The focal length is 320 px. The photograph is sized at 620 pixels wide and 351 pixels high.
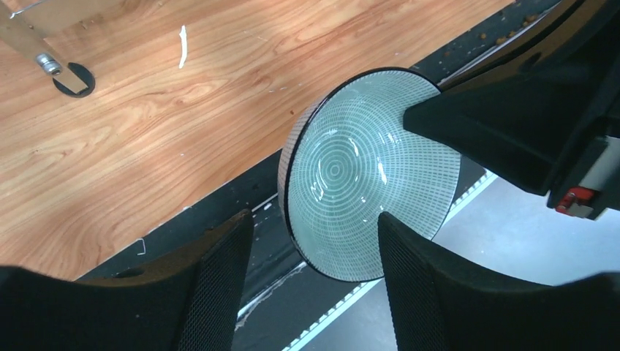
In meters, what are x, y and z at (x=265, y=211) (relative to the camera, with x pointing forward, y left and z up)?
(0.277, 0.044, -0.029)

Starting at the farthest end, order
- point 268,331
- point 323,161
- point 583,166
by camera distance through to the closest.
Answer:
point 268,331 → point 323,161 → point 583,166

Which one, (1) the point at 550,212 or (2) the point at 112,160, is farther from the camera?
(1) the point at 550,212

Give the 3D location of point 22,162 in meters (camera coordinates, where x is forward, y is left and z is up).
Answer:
(0.215, 0.202, 0.011)

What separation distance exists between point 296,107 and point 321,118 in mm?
127

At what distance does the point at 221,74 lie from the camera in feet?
0.854

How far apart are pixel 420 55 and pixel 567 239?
0.316 metres

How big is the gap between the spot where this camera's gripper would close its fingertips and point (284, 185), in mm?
26

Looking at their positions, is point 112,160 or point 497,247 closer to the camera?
point 112,160

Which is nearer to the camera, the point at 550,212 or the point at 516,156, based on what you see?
the point at 516,156

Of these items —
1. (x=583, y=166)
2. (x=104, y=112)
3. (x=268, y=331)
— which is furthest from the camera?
(x=268, y=331)

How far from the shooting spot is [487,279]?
0.233 ft

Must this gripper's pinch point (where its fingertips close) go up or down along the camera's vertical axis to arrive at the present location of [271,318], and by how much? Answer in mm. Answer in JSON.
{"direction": "down", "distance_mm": 104}

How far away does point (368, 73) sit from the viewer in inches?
5.49

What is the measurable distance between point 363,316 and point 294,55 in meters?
0.256

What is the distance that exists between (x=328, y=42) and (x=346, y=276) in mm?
220

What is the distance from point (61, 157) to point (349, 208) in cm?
20.7

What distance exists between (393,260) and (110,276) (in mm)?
230

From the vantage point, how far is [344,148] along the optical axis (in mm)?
186

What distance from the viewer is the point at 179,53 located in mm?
249

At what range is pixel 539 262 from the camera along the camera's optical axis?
0.395 m

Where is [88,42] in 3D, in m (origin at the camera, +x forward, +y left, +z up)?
(0.227, 0.165, 0.099)

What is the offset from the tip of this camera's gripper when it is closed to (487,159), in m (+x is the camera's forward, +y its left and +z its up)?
(0.013, -0.089, 0.028)

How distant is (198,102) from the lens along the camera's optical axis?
25.4 cm

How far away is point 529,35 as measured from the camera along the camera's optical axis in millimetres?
130

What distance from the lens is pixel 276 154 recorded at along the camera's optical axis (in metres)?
0.281

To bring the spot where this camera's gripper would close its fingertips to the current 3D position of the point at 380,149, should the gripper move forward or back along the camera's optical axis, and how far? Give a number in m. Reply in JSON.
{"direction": "forward", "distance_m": 0.043}
